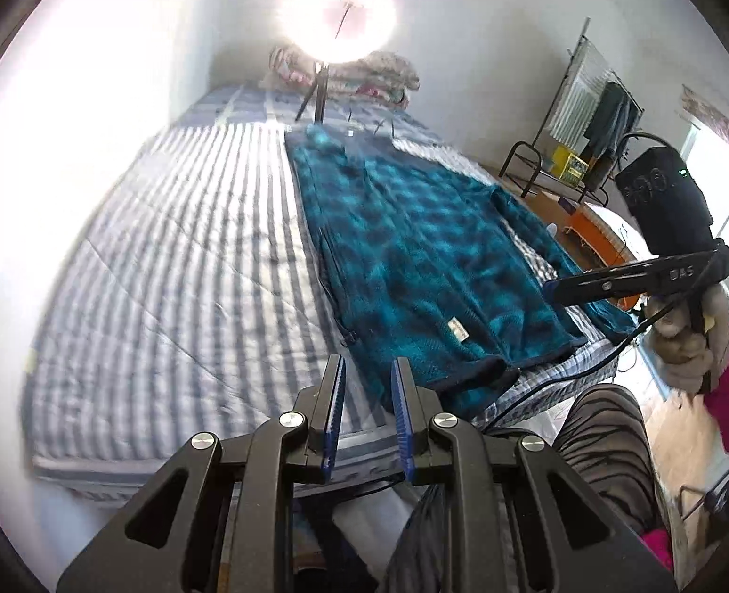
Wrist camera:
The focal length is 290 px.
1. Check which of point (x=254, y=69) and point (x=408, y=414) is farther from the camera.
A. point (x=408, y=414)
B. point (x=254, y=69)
B.
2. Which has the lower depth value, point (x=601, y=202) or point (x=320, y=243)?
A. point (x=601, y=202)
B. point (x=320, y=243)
B.
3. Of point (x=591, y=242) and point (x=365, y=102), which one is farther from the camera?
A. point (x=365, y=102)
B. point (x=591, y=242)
B.
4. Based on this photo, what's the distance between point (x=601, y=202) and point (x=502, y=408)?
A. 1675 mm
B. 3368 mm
B.
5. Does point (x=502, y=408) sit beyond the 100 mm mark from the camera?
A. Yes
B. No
A.
